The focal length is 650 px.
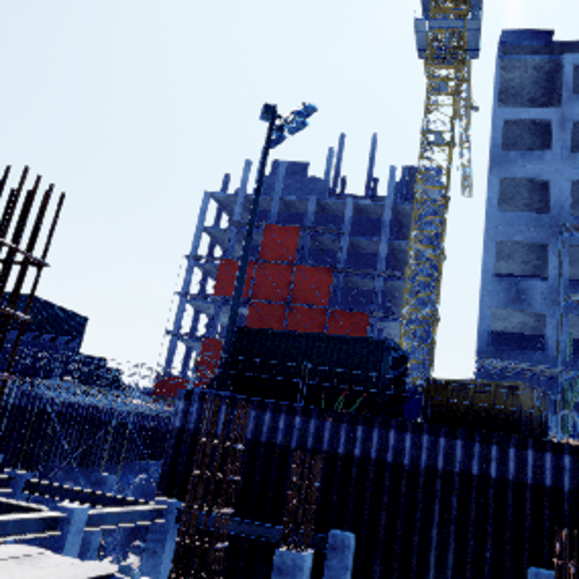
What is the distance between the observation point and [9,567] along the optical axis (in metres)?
2.49

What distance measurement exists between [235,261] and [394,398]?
44.1m

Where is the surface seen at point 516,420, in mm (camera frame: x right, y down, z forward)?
(7072, 3920, 20388)

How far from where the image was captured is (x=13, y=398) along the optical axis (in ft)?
108

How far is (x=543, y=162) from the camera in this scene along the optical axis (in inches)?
1471

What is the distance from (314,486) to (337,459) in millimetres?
7173

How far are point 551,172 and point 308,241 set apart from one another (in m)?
32.3

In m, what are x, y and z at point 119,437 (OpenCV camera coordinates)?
(-10.47, 8.88, 42.67)

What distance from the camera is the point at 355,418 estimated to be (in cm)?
2085

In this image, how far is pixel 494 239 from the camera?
1456 inches

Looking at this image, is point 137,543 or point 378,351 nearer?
point 378,351

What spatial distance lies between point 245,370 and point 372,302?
38.0 m

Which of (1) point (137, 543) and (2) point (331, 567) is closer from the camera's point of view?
(2) point (331, 567)

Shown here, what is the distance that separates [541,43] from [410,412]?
93.8ft

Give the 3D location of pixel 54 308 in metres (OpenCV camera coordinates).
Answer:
(-14.97, 0.93, 43.11)

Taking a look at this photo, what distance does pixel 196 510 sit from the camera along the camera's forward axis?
8.67 metres

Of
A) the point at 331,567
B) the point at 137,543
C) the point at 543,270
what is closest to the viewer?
the point at 331,567

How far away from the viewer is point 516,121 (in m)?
39.7

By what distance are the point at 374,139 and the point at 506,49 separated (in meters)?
31.5

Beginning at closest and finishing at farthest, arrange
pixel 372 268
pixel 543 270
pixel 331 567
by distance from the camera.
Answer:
pixel 331 567 < pixel 543 270 < pixel 372 268

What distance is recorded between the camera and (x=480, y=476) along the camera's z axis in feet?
63.8

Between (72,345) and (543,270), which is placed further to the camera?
(543,270)

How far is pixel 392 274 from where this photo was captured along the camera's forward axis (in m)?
61.9
